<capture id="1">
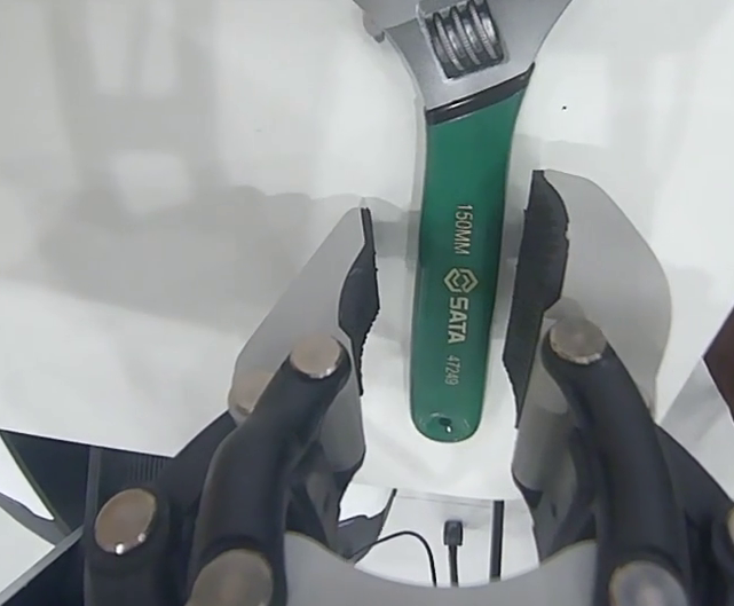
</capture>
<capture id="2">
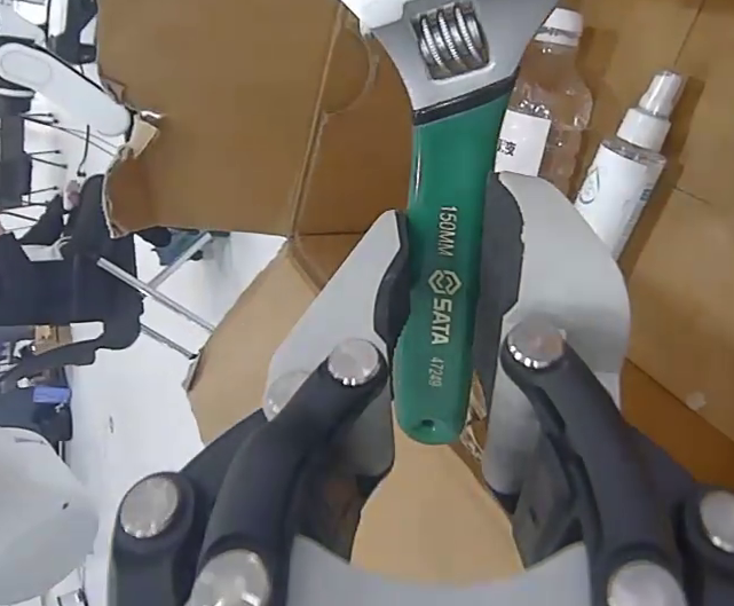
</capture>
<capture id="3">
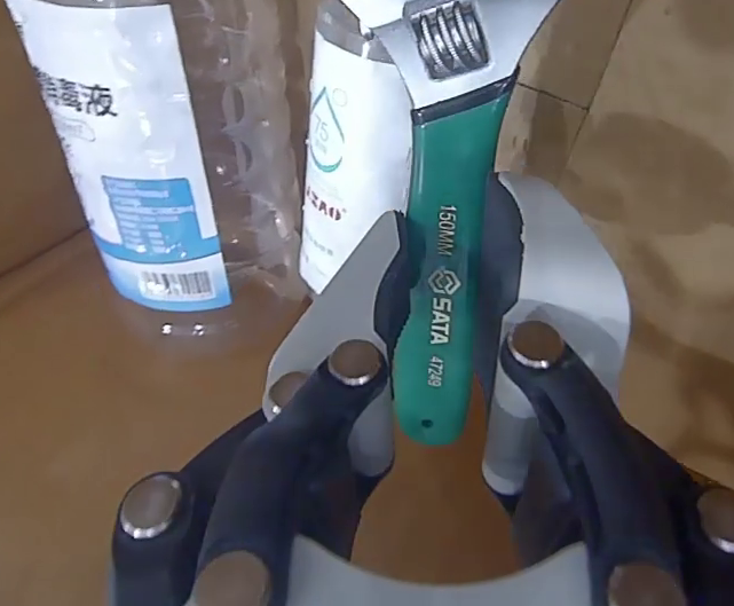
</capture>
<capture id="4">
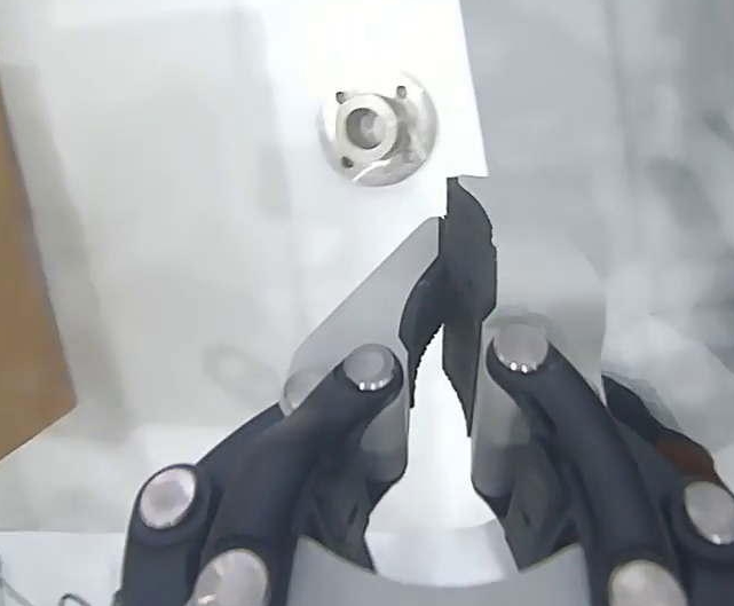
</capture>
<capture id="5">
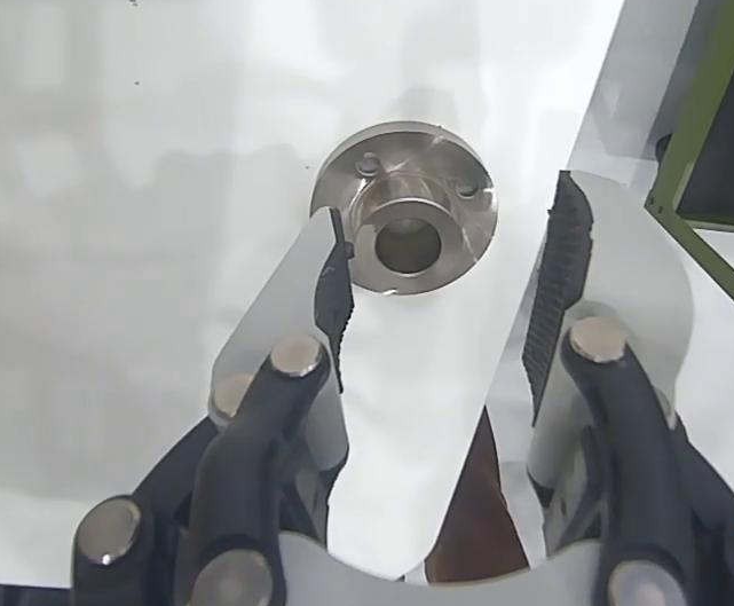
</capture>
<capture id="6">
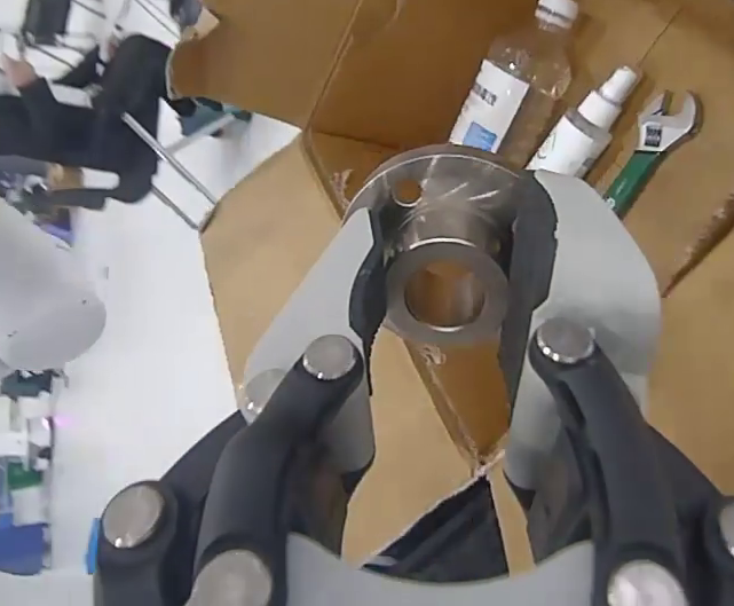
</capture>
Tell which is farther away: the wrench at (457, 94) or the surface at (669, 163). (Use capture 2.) Out of the wrench at (457, 94) and the surface at (669, 163), the one further from the camera is the surface at (669, 163).
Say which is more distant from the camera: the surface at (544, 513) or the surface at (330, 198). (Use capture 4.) In terms of distance to the camera, between the surface at (544, 513) and the surface at (330, 198) the larger belongs to the surface at (330, 198).
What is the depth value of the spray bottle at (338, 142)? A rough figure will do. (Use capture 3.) The picture puts the spray bottle at (338, 142) at a depth of 14 cm.
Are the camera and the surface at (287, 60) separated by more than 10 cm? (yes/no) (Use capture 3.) Yes
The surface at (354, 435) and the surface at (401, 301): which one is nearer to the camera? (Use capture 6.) Between the surface at (354, 435) and the surface at (401, 301), the lens is nearest to the surface at (354, 435).
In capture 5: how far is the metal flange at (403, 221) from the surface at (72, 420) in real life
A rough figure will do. A straight line from the surface at (72, 420) to the metal flange at (403, 221) would be 15 cm long.
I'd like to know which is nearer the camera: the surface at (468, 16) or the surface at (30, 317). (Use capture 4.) Between the surface at (468, 16) and the surface at (30, 317), the lens is nearest to the surface at (30, 317).
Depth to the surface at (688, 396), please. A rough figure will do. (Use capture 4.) From the lens, the surface at (688, 396) is about 84 cm away.
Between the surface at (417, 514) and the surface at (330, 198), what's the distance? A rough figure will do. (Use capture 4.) Between the surface at (417, 514) and the surface at (330, 198), the distance is 19 cm.
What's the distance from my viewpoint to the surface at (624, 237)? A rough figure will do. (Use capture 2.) The surface at (624, 237) appears at a camera distance of 31 cm.
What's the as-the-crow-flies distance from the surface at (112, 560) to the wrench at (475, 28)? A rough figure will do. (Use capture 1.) The distance from the surface at (112, 560) to the wrench at (475, 28) is 9 cm.
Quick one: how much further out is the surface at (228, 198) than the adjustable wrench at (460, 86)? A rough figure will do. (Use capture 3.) With the adjustable wrench at (460, 86) set to zero depth, the surface at (228, 198) sits at 7 cm.
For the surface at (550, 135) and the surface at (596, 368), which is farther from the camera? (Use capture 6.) Between the surface at (550, 135) and the surface at (596, 368), the greater distance from the camera belongs to the surface at (550, 135).
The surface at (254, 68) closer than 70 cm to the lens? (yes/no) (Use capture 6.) Yes
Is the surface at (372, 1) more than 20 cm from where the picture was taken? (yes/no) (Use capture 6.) Yes
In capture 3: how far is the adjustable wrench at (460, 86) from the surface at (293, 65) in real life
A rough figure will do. The vector from the surface at (293, 65) to the adjustable wrench at (460, 86) has a length of 10 cm.
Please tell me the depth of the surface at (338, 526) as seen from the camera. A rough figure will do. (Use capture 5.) The camera depth at the surface at (338, 526) is 26 cm.
